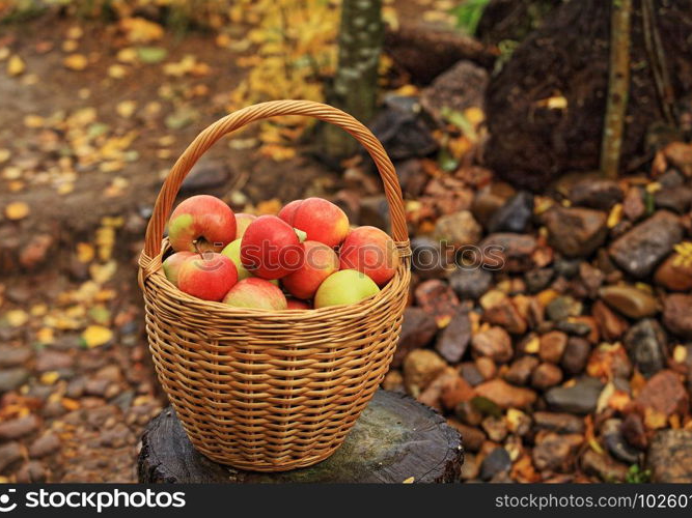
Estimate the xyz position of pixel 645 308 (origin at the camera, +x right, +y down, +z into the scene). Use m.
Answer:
(1.29, 0.21, 3.53)

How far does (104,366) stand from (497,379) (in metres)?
1.87

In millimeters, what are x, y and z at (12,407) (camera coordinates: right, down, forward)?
(-1502, 671, 3711)

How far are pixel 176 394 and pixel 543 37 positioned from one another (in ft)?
9.27

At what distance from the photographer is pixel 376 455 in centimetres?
238

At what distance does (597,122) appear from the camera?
402cm

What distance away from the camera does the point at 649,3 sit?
3.87 m

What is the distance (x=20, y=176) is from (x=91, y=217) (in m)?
0.75

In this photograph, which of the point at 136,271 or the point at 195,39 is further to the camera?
the point at 195,39

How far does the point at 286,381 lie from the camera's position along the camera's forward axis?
1976 mm

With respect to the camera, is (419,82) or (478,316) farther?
(419,82)

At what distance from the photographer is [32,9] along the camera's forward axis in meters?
6.22

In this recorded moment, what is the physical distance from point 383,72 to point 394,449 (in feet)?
10.3

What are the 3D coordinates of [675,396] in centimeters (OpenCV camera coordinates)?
(134, 56, 332)

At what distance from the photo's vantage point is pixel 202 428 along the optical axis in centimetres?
219

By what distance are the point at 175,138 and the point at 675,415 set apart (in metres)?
3.28

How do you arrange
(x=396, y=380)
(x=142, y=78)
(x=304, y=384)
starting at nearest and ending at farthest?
1. (x=304, y=384)
2. (x=396, y=380)
3. (x=142, y=78)

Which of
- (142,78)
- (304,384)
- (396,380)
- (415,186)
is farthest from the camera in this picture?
(142,78)

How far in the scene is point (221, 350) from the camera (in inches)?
76.4

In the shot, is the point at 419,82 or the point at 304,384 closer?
the point at 304,384

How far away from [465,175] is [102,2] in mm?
3311

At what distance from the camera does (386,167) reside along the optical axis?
2205mm

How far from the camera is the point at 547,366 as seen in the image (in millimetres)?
3546
